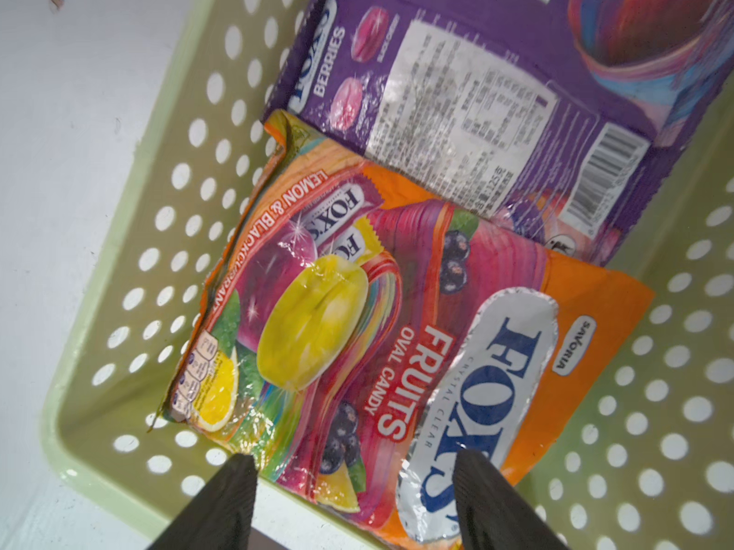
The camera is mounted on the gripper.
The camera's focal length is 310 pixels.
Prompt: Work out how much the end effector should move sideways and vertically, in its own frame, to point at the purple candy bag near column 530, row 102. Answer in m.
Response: Move the gripper 0.067 metres to the right and 0.094 metres up.

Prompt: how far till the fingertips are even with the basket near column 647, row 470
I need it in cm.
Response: Approx. 1.1 centimetres.

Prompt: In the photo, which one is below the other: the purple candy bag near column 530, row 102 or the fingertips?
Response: The fingertips appear below the purple candy bag near column 530, row 102 in the photo.

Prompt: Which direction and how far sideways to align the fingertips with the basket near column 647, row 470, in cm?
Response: About 10.7 centimetres to the right, I think.

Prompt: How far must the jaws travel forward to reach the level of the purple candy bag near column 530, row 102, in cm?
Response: Close to 7.2 centimetres.

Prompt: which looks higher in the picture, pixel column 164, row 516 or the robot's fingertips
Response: The robot's fingertips are higher in the picture.

